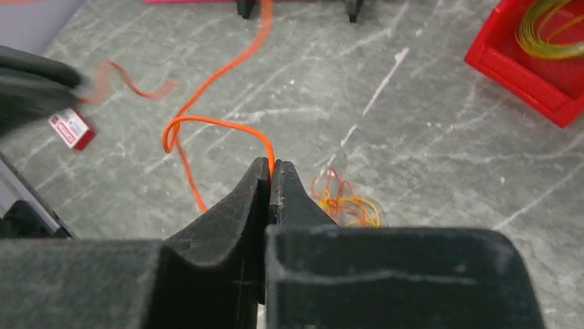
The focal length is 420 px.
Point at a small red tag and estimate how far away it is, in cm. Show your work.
Pixel: (70, 128)
Opposite edges: (61, 138), (84, 118)
Span in the image = √((84 - 61)² + (138 - 118)²) = 30 px
Physical span ≈ 4.4 cm
Distance = focal length × physical span / span in the image = 420 × 4.4 / 30 = 61.6 cm
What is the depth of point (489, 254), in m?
0.033
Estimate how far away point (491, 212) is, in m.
0.418
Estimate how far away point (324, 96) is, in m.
0.512
